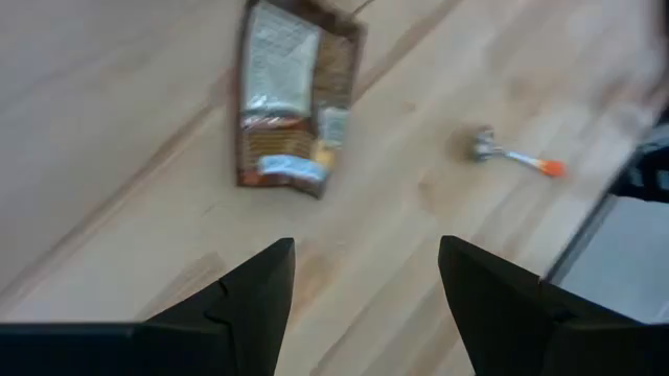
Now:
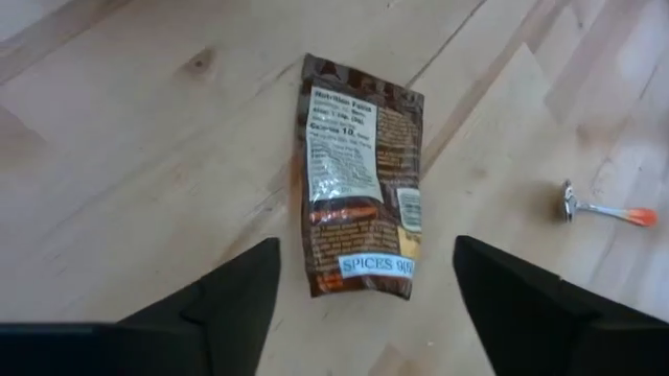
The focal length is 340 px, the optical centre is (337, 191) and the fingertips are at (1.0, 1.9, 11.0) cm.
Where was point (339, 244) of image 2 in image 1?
[265, 146]
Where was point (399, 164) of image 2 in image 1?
[333, 86]
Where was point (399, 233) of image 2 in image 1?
[319, 143]
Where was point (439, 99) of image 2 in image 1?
[384, 31]
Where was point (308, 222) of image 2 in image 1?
[241, 126]
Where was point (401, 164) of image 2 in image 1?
[335, 86]
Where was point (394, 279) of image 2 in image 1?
[306, 179]
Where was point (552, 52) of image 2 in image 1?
[503, 3]
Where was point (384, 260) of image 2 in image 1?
[300, 163]
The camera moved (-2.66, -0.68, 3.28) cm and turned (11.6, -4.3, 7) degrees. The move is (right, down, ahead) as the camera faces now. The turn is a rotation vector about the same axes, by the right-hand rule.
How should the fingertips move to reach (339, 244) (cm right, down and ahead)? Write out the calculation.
Same point in image 1: (265, 146)
Lens distortion: small
Corrected for the turn = (265, 146) rotated by (-11.6, 4.3, -7) degrees = (291, 223)
Shift in x = 291 - 339 = -48 px
Pixels from centre = 291 - 337 = -46 px
Depth = (focal length × move right - pixels from centre × move ahead) / shift = (340 × (-2.66) - (-46) × 3.28) / (-48) = (-904.4 - (-150.88)) / (-48) = -753.52 / (-48) = 15.7 cm
Right of the camera = (x - centre x) × depth / focal length = (339 - 337) × 15.7 / 340 = 0.1 cm
Down from the camera = (y - centre y) × depth / focal length = (244 - 191) × 15.7 / 340 = 2.4 cm
Offset = (right, down, depth) - fingertips = (0.1, 2.4, 15.7) - (1.0, 1.9, 11.0) = (-0.9, 0.5, 4.7) cm
Would closing now pinch that exact spot? no
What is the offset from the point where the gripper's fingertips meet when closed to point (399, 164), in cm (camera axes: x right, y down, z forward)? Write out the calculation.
Same point in image 1: (333, 86)
Lens distortion: small
Corrected for the turn = (333, 86) rotated by (-11.6, 4.3, -7) degrees = (350, 157)
Shift in x = 350 - 399 = -49 px
Pixels from centre = 350 - 337 = 13 px
Depth = (focal length × move right - pixels from centre × move ahead) / shift = (340 × (-2.66) - 13 × 3.28) / (-49) = (-904.4 - 42.64) / (-49) = -947.04 / (-49) = 19.3 cm
Right of the camera = (x - centre x) × depth / focal length = (399 - 337) × 19.3 / 340 = 3.5 cm
Down from the camera = (y - centre y) × depth / focal length = (164 - 191) × 19.3 / 340 = -1.5 cm
Offset = (right, down, depth) - fingertips = (3.5, -1.5, 19.3) - (1.0, 1.9, 11.0) = (2.5, -3.4, 8.3) cm
Would closing now pinch that exact spot? no
